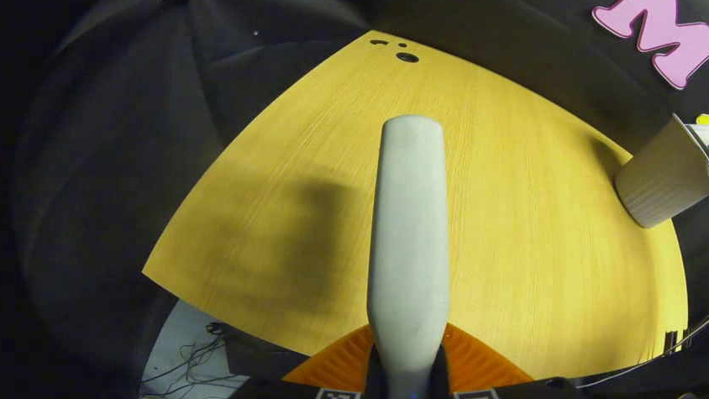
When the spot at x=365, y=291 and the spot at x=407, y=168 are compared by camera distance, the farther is the spot at x=365, y=291.
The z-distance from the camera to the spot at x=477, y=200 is 11.6 inches.
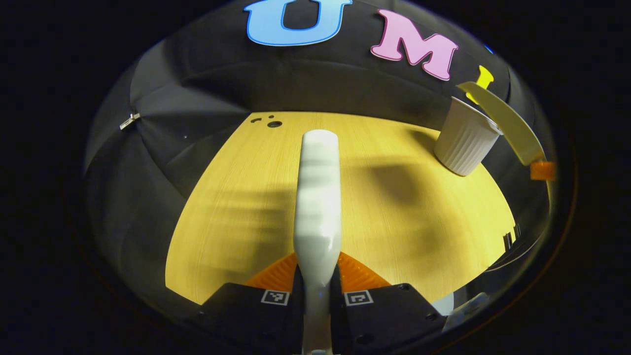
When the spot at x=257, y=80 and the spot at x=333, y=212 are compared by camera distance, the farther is the spot at x=257, y=80.
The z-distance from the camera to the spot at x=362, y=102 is 19.6 inches.
